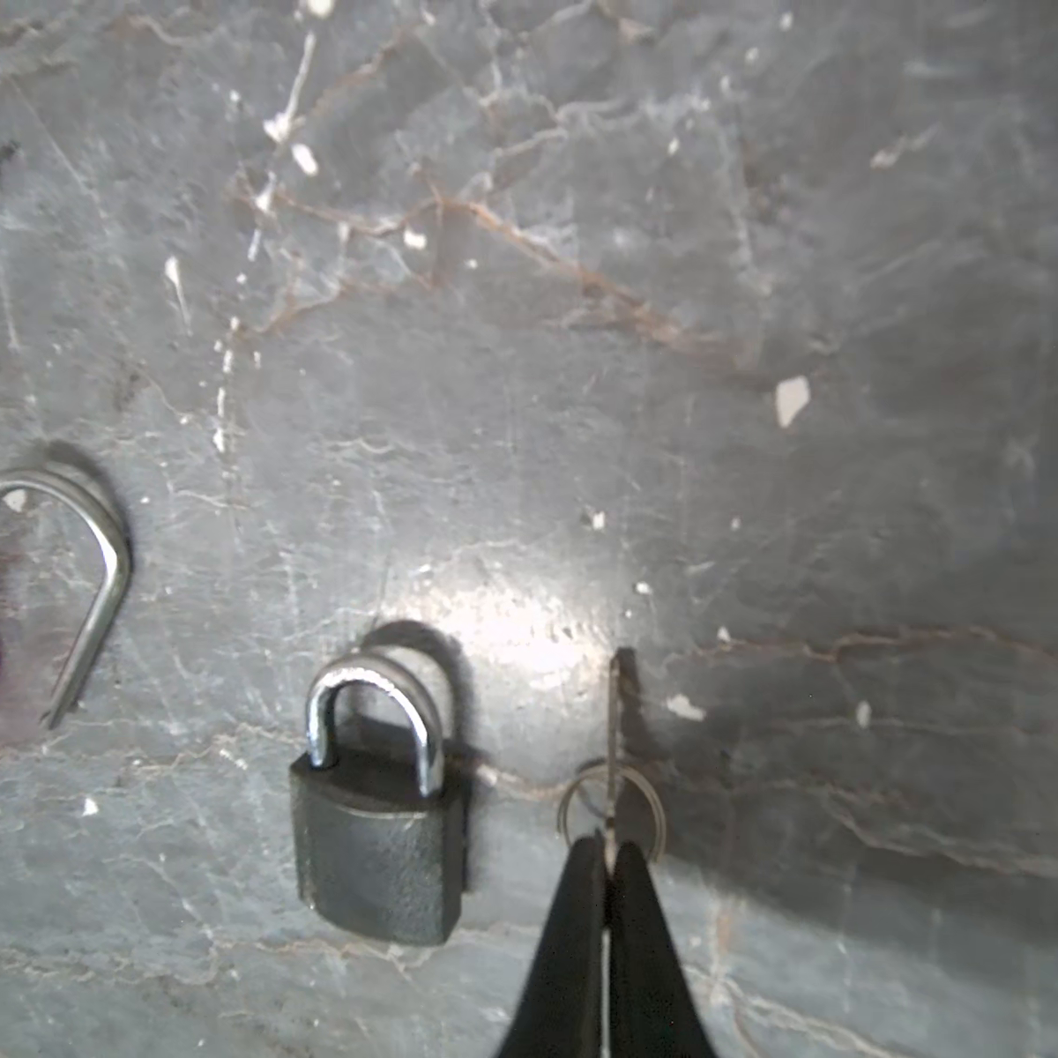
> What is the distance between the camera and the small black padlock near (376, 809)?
The small black padlock near (376, 809) sits about 10.2 centimeters away.
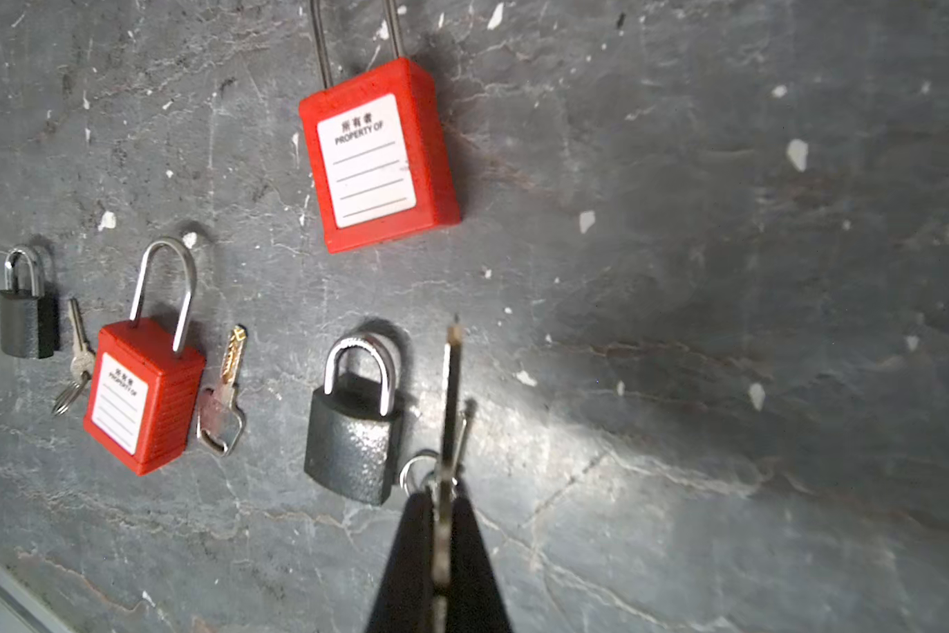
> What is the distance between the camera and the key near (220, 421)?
The key near (220, 421) sits about 18.9 centimeters away.
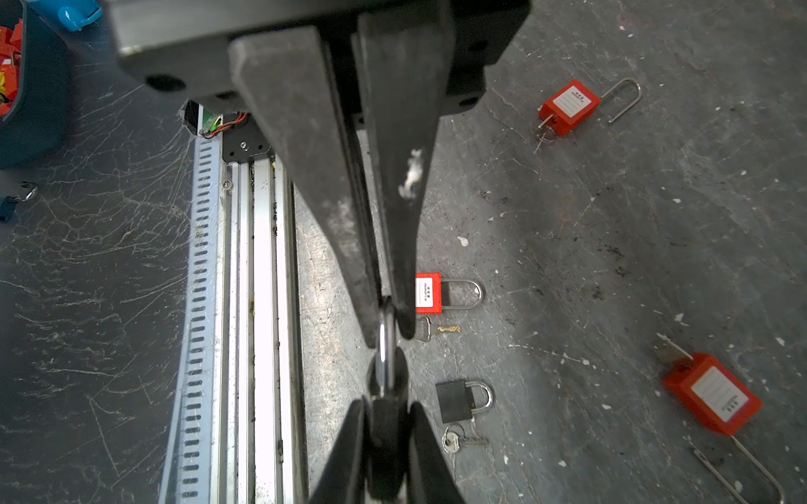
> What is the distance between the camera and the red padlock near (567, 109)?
The red padlock near (567, 109) sits about 30.9 centimeters away.
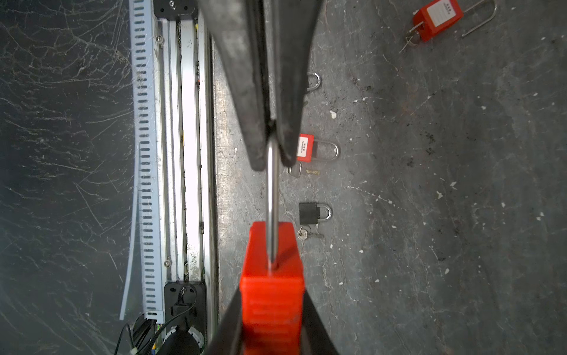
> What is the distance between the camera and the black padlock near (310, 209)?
The black padlock near (310, 209) sits about 31.3 centimeters away.
